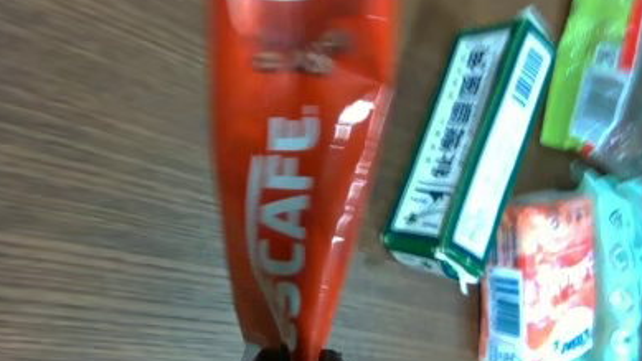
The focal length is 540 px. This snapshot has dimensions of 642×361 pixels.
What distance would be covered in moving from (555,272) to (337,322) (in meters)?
0.096

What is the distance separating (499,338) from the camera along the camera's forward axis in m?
0.230

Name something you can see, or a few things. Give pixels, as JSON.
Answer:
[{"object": "red coffee sachet", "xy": [296, 98]}]

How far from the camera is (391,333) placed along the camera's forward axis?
20.6 cm

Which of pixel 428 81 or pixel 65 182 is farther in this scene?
pixel 428 81

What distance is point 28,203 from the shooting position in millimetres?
128

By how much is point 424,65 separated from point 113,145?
12.3 centimetres

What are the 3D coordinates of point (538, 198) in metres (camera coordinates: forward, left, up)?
(0.229, -0.092, -0.008)

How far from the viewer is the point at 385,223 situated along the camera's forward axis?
7.91 inches

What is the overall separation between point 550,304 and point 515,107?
8.8cm

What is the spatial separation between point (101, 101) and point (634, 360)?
258 millimetres

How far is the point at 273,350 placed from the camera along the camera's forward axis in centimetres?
9.0

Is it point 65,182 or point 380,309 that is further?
point 380,309

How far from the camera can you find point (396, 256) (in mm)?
199

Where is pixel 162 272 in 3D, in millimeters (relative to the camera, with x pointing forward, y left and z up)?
(150, 45, -26)

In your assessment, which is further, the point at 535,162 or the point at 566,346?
the point at 535,162

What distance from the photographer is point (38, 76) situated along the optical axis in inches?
5.03

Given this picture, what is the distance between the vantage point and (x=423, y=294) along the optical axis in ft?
0.708
